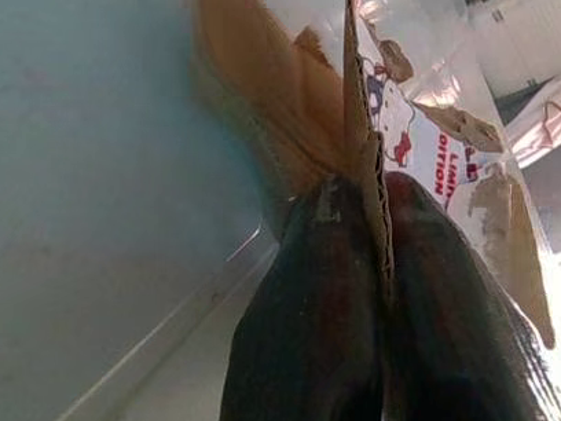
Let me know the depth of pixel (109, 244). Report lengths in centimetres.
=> 9.1 cm
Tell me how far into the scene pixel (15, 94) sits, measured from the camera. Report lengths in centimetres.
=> 8.8 cm
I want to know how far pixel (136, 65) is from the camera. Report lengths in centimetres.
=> 11.0 cm
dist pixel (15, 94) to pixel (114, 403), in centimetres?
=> 5.0 cm
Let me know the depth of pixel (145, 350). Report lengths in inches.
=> 3.5 in
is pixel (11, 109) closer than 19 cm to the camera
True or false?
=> True
